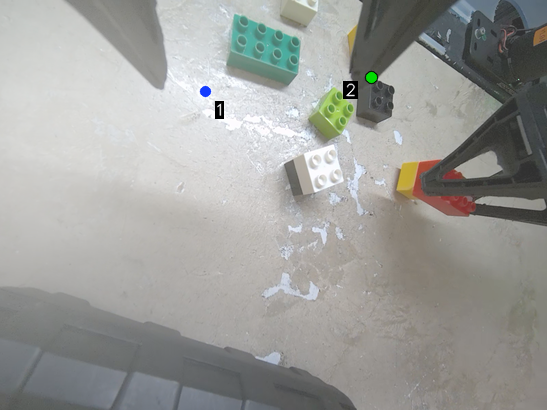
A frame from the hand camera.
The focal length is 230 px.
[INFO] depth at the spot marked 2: 8.7 cm
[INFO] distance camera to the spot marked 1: 20.1 cm
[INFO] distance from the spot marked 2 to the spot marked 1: 15.7 cm
